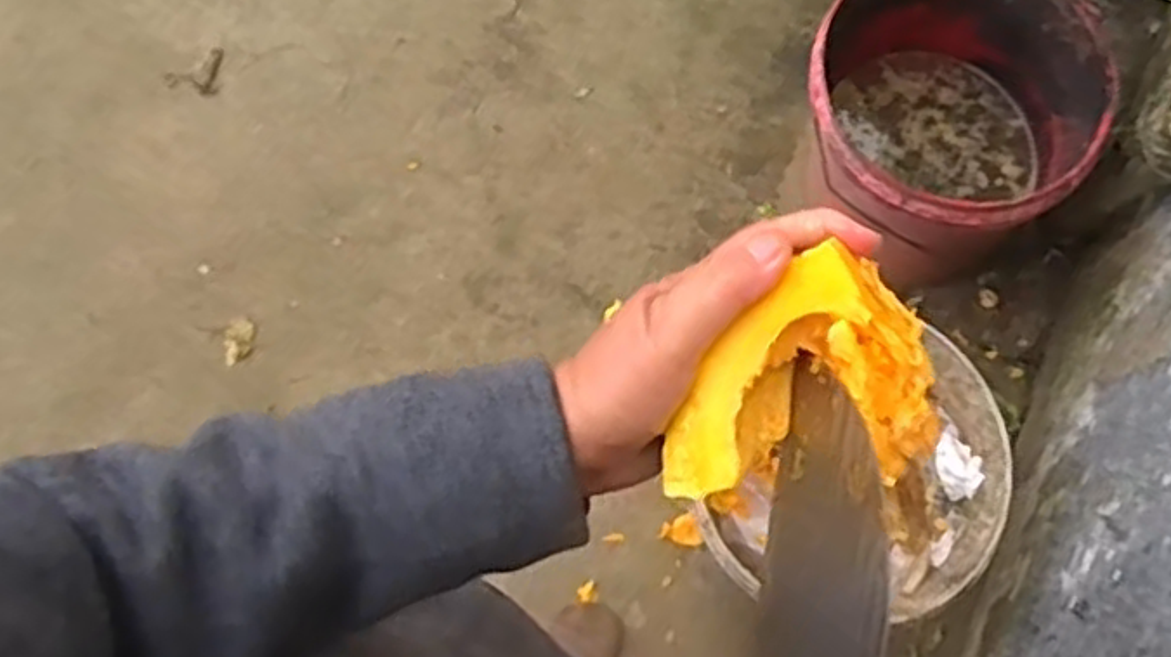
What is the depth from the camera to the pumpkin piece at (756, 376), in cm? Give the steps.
Opposite edges: (664, 434), (938, 432)
Actual span across the line of sight ≈ 10.5 cm
Span in the image = sqrt((938 - 664)^2 + (434 - 432)^2) = 274 px
Focal length ≈ 1010 px
Distance from the camera = focal length * actual span / span in the image = 1010 * 10.5 / 274 = 38.7 cm
